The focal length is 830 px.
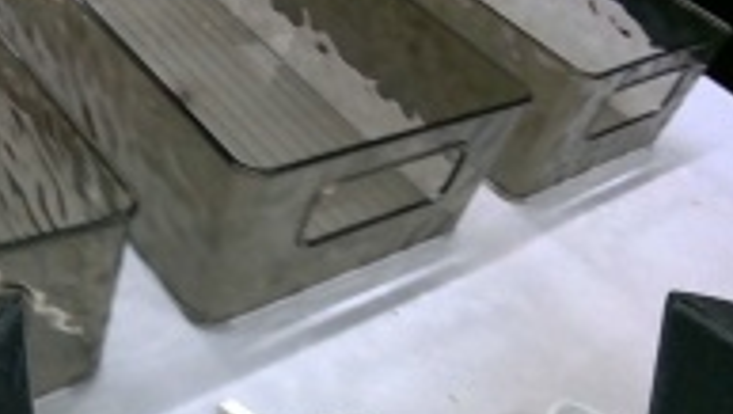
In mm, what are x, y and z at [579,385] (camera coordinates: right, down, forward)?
(86, 74, 345)

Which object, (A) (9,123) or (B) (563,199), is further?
(B) (563,199)

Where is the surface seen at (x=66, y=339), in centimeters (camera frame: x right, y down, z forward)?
(-9.1, 4.0, 24.0)

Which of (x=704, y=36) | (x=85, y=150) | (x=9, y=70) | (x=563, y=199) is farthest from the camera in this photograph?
(x=704, y=36)

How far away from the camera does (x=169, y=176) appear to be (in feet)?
0.931

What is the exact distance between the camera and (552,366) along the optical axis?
1.139 ft

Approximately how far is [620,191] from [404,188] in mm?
170

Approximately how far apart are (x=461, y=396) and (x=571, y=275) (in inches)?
4.29

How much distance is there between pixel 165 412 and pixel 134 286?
5.7 centimetres

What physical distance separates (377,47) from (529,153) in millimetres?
90

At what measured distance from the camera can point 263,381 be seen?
11.43 inches

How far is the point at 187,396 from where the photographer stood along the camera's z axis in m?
0.275

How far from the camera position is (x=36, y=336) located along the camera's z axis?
0.228 meters

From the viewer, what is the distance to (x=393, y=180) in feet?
1.141

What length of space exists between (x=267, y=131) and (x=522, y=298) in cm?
14.4

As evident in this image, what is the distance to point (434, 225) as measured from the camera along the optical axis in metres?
0.372

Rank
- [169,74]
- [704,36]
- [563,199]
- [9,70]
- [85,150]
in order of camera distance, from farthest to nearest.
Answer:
[704,36] > [563,199] > [169,74] > [9,70] > [85,150]

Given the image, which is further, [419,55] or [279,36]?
[279,36]

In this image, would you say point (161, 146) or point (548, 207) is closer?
point (161, 146)

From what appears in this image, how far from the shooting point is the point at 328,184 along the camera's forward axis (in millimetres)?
287

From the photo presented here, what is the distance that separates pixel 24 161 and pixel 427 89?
7.34 inches

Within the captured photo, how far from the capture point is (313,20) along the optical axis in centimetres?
43.4

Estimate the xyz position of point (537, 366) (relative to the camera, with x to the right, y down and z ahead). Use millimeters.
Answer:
(69, 66, 344)
